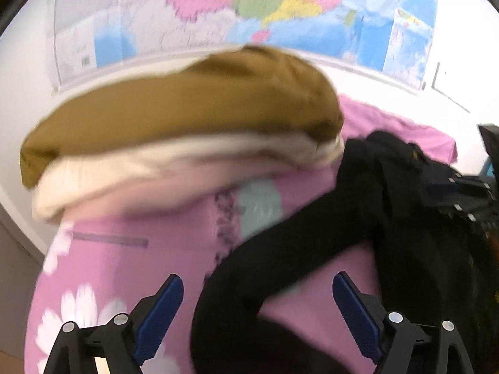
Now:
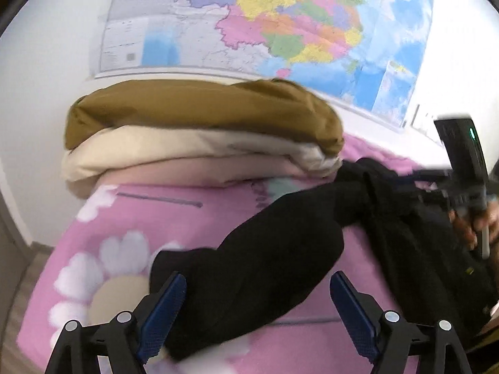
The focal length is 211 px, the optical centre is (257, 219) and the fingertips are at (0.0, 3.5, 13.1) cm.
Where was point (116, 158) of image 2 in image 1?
[64, 198]
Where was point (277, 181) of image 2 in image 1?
[251, 189]
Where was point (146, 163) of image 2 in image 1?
[93, 197]
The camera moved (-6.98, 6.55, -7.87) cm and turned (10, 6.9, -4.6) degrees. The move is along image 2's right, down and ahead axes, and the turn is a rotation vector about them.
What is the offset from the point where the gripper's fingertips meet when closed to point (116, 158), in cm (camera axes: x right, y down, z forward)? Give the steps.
Match in image 1: (64, 198)
Lens distortion: too large to triangulate
Depth by eye ≈ 23.4 cm
Right of the camera ≈ -19.3 cm
Down from the camera ≈ -8.3 cm
From the fingertips = (right, down, depth) - fingertips = (-19.3, -8.3, 23.4) - (0.0, 3.5, 13.1) = (-19.3, -11.8, 10.3) cm
Between the fingers? no
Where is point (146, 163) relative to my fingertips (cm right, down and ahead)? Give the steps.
Match in image 1: (93, 197)
Lens distortion: too large to triangulate
Depth by eye ≈ 25.4 cm
Right of the camera ≈ -15.2 cm
Down from the camera ≈ -7.7 cm
From the fingertips = (right, down, depth) - fingertips = (-15.2, -7.7, 25.4) - (0.0, 3.5, 13.1) = (-15.2, -11.2, 12.3) cm
Between the fingers? no
